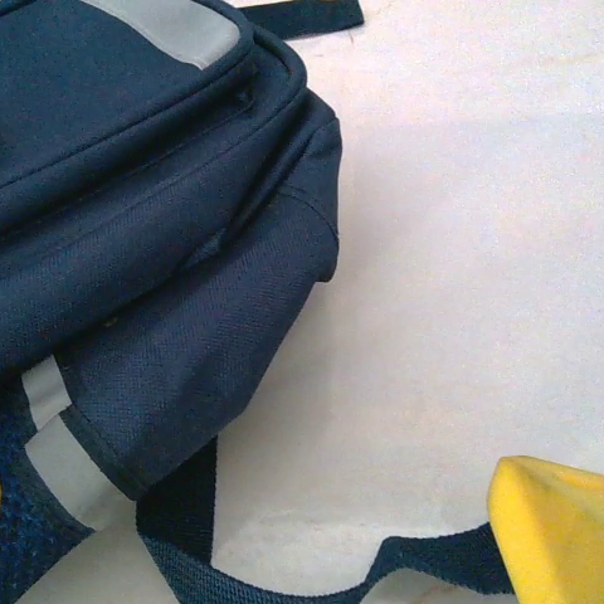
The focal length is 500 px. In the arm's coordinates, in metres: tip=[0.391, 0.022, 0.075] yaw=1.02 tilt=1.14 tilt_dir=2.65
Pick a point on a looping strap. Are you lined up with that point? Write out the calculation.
Looping strap: pixel (200, 554)
Spot straight below the gripper: (266, 551)
Offset right in the picture ~ -0.020 m
Offset up in the picture ~ 0.000 m
Picture right, in the arm's axes = (cos(yaw), sin(yaw)) = (cos(1.02), sin(1.02)) = (0.523, 0.852)
Picture up, in the arm's axes = (-sin(yaw), cos(yaw)) = (-0.852, 0.523)
Move = offset right * picture right + offset up * picture up = -0.020 * (0.523, 0.852) + 0.000 * (-0.852, 0.523) = (-0.010, -0.017) m
Target = tip + move = (0.391, 0.022) + (-0.010, -0.017) = (0.381, 0.005) m
Length of the move = sqrt((-0.010)**2 + (-0.017)**2) = 0.01972 m
Lined up (within 0.02 m)? 0.01972 < 0.02, so yes
